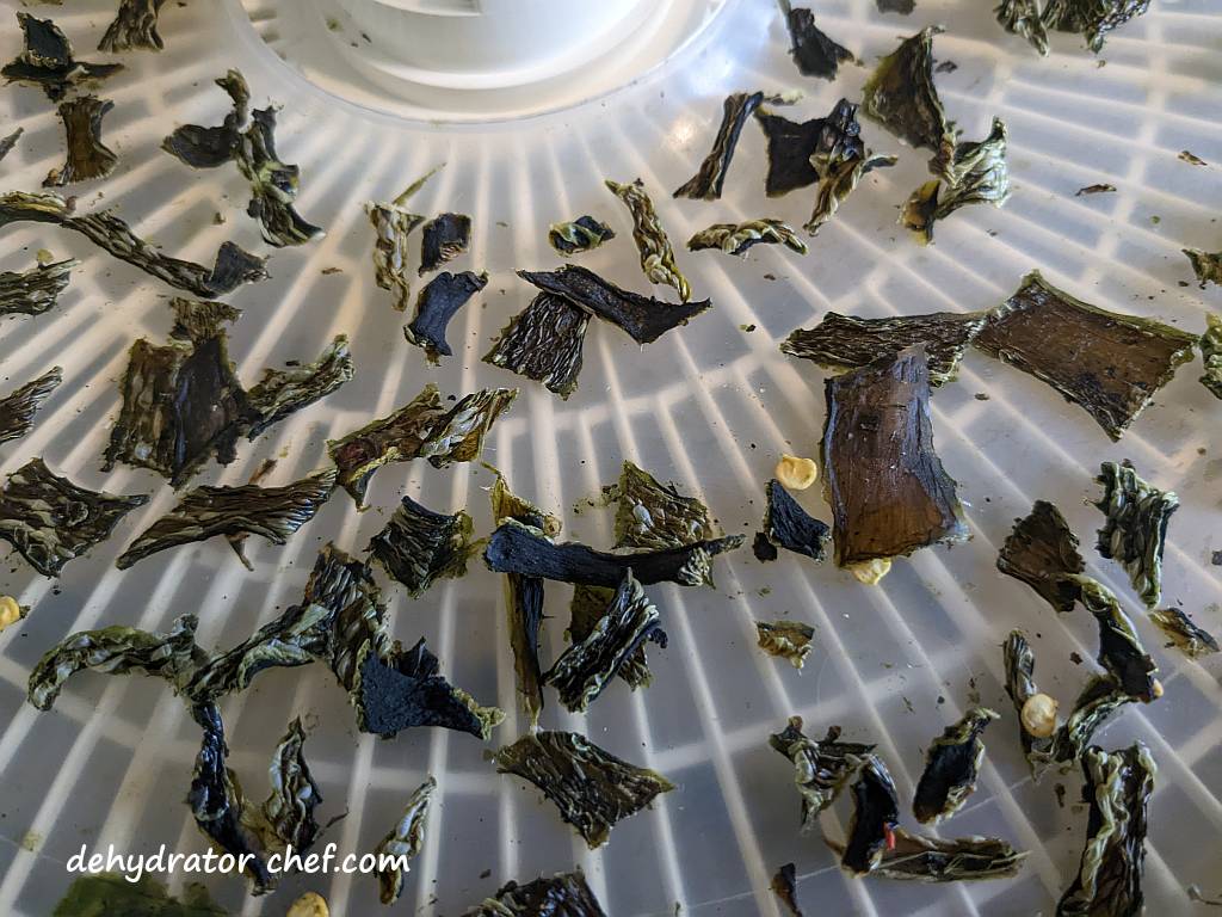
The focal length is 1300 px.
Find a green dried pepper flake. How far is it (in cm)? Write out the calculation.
Location: (599, 564)
Endpoints: (485, 554), (741, 545)
Span in pixels = √((741 − 485)² + (554 − 545)²) = 256 px
Real span ≈ 2.7 cm
Distance from the camera = focal length × real span ÷ span in pixels = 1300 × 2.7 ÷ 256 = 13.7 cm
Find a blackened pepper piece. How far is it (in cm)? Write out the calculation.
Location: (886, 463)
Endpoints: (878, 361), (894, 557)
Span in pixels = √((894 − 878)² + (557 − 361)²) = 197 px
Real span ≈ 2.1 cm
Distance from the camera = focal length × real span ÷ span in pixels = 1300 × 2.1 ÷ 197 = 13.9 cm
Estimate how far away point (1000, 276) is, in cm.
14.9
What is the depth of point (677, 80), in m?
0.159
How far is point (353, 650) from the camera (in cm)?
13.7
